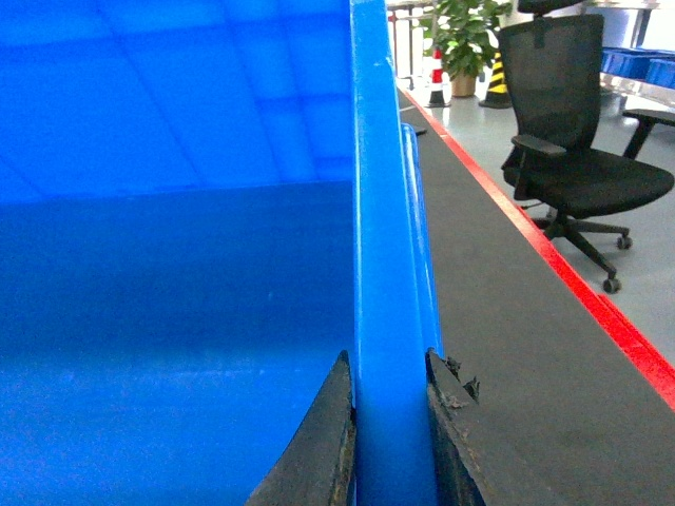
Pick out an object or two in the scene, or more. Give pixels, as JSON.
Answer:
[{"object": "black office chair", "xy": [575, 148]}, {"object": "potted plant", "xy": [464, 36]}, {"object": "traffic cone", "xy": [496, 79]}]

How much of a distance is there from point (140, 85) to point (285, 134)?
9.1cm

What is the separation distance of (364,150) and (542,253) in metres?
0.619

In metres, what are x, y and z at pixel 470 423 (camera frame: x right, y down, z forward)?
(0.023, 0.029, 0.077)

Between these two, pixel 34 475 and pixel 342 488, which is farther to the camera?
pixel 34 475

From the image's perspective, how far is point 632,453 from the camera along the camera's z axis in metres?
0.377

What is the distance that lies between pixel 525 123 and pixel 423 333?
193.7 centimetres

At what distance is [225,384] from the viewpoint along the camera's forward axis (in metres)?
0.257

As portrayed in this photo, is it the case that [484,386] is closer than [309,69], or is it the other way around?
[309,69]

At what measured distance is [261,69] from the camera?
243 mm

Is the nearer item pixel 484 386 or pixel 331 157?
pixel 331 157

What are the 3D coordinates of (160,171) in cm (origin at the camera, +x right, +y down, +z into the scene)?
(-14.1, -7.0, 32.5)

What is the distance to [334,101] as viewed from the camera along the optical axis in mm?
263

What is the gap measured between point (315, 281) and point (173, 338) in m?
0.101

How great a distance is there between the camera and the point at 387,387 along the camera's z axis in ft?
0.281

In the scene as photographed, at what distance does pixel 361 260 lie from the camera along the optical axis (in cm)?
10.3

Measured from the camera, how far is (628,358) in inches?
18.53

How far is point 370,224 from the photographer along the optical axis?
4.31 inches
